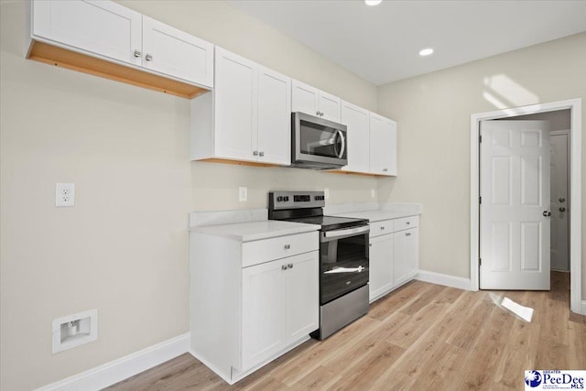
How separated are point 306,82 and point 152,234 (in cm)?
219

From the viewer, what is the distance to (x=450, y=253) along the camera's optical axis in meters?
3.77

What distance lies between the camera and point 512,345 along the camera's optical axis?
2281mm

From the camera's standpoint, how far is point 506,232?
3574 millimetres

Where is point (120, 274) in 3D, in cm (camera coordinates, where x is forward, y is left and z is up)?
(189, 109, -50)

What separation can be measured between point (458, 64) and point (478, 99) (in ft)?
1.67

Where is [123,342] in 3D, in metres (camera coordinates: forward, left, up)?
(1.90, 1.08, -0.93)

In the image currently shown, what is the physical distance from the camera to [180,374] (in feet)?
6.36

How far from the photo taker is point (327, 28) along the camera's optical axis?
2.88m

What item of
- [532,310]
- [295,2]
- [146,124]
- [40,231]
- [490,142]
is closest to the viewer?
[40,231]

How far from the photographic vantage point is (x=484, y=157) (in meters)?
3.61

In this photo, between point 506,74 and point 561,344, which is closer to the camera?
point 561,344

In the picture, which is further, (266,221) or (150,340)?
(266,221)

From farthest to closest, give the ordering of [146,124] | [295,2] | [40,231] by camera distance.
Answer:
[295,2]
[146,124]
[40,231]

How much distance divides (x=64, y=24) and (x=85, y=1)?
0.57ft

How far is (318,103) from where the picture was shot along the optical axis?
2.86 m

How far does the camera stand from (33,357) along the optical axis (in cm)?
159

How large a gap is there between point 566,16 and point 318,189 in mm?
2731

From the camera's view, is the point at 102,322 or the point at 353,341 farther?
the point at 353,341

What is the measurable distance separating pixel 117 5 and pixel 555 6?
3.33 metres

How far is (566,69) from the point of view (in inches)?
120

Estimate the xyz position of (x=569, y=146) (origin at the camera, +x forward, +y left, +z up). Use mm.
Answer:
(4453, -4104, 735)

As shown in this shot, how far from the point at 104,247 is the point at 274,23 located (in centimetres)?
235
